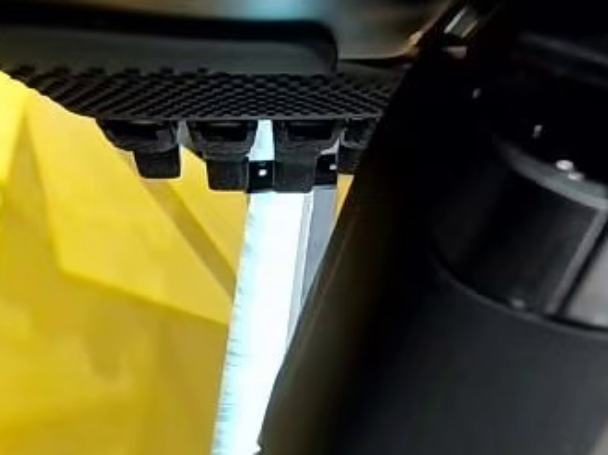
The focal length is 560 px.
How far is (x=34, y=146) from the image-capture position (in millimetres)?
509

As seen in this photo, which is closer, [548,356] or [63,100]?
[548,356]

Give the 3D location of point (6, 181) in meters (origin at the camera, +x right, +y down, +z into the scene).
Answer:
(-0.267, -0.041, 0.485)

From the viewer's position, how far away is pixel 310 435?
0.07 meters

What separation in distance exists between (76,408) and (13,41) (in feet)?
1.79

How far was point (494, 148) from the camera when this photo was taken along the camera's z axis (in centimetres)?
5.4

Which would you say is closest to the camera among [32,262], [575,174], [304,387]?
[575,174]

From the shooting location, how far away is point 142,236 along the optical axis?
23.86 inches

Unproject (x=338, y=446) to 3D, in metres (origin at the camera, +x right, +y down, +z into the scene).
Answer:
(0.004, 0.027, 0.070)

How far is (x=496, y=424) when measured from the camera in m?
0.06

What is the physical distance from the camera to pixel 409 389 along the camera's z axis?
6.4 cm

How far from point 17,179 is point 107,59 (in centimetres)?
49.2

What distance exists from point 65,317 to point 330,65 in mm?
530

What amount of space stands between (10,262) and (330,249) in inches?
19.33

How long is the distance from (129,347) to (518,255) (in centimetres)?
58.4

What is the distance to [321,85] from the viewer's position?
7.4 centimetres

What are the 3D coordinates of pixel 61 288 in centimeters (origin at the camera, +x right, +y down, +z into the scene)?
(-23.4, 5.8, 52.4)

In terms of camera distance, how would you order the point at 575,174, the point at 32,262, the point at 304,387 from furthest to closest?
the point at 32,262 > the point at 304,387 > the point at 575,174

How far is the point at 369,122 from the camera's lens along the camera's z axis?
0.363 ft

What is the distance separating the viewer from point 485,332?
0.194 feet

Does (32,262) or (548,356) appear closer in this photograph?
(548,356)
